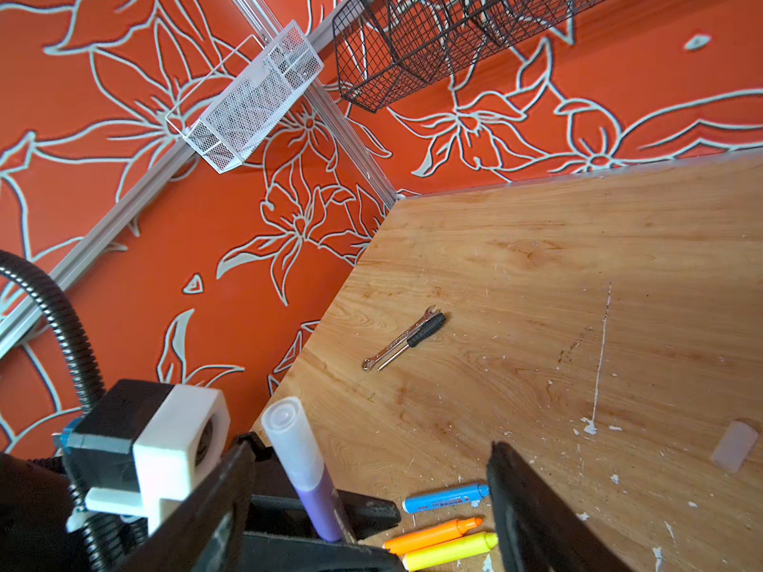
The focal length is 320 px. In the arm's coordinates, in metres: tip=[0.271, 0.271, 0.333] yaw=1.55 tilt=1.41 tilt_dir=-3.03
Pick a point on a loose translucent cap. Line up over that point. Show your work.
Loose translucent cap: pixel (735, 445)
Going straight down, the gripper lands: below the picture
Gap right in the picture ~ 0.138 m
Gap up in the picture ~ 0.078 m
Picture right, in the arm's axes = (cos(yaw), sin(yaw)) = (cos(1.55), sin(1.55)) = (0.021, 1.000)
Picture up, in the arm's axes = (-sin(yaw), cos(yaw)) = (-1.000, 0.021)
Move = gap right * picture right + gap up * picture up = 0.138 * (0.021, 1.000) + 0.078 * (-1.000, 0.021) = (-0.075, 0.140) m
Target = tip + move = (0.271, 0.271) + (-0.075, 0.140) = (0.196, 0.411) m
Distance to move = sqrt((-0.075)**2 + 0.140**2) = 0.159 m
Lined up to begin with (within 0.02 m)? 0.159 >= 0.02, so no
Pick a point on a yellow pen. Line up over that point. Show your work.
Yellow pen: pixel (451, 550)
Going straight down, the gripper lands: below the picture
Gap right in the picture ~ -0.121 m
Gap up in the picture ~ 0.049 m
Picture right, in the arm's axes = (cos(yaw), sin(yaw)) = (cos(1.55), sin(1.55)) = (0.021, 1.000)
Picture up, in the arm's axes = (-sin(yaw), cos(yaw)) = (-1.000, 0.021)
Move = gap right * picture right + gap up * picture up = -0.121 * (0.021, 1.000) + 0.049 * (-1.000, 0.021) = (-0.052, -0.120) m
Target = tip + move = (0.271, 0.271) + (-0.052, -0.120) = (0.219, 0.151) m
Distance to move = sqrt((-0.052)**2 + (-0.120)**2) = 0.131 m
Lined up to begin with (within 0.02 m)? 0.131 >= 0.02, so no
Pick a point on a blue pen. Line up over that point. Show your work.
Blue pen: pixel (446, 496)
Going straight down, the gripper lands: below the picture
Gap right in the picture ~ -0.118 m
Gap up in the picture ~ 0.096 m
Picture right, in the arm's axes = (cos(yaw), sin(yaw)) = (cos(1.55), sin(1.55)) = (0.021, 1.000)
Picture up, in the arm's axes = (-sin(yaw), cos(yaw)) = (-1.000, 0.021)
Move = gap right * picture right + gap up * picture up = -0.118 * (0.021, 1.000) + 0.096 * (-1.000, 0.021) = (-0.098, -0.116) m
Target = tip + move = (0.271, 0.271) + (-0.098, -0.116) = (0.173, 0.155) m
Distance to move = sqrt((-0.098)**2 + (-0.116)**2) = 0.152 m
Lined up to begin with (within 0.02 m)? 0.152 >= 0.02, so no
